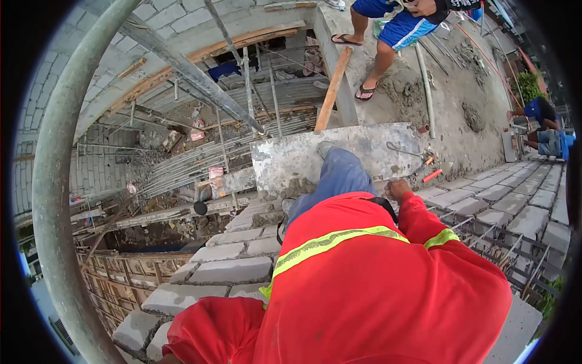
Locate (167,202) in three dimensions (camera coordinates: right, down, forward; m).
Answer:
(-3.506, 0.423, 4.173)

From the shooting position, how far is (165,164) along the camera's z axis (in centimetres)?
416.4

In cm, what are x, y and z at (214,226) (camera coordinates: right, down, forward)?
(-241.7, 118.9, 503.2)

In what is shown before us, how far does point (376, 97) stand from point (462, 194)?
3.234 feet

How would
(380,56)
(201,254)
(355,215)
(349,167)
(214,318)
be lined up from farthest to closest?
1. (201,254)
2. (380,56)
3. (349,167)
4. (355,215)
5. (214,318)

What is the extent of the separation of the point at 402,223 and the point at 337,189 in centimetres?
21.2

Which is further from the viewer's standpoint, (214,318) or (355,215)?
(355,215)

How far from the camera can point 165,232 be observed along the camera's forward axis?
15.006 feet

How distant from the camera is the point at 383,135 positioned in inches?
47.06

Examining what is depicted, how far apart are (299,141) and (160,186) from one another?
15.366 ft

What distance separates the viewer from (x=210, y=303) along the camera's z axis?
0.213 meters

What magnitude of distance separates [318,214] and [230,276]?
0.545m

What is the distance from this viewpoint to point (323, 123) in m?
1.212

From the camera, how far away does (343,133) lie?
3.900 ft

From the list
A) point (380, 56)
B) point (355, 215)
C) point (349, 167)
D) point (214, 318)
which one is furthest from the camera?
point (380, 56)

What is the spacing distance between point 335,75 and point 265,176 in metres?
0.889

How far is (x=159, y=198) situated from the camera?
4.072 m

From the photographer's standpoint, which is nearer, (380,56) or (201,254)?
(380,56)

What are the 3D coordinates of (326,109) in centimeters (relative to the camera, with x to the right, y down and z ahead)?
(20.5, -52.4, 118.7)

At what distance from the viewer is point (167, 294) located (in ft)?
1.690

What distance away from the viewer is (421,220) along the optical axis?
353mm

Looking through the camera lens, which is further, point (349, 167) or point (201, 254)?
point (201, 254)

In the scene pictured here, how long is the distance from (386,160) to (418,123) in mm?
482
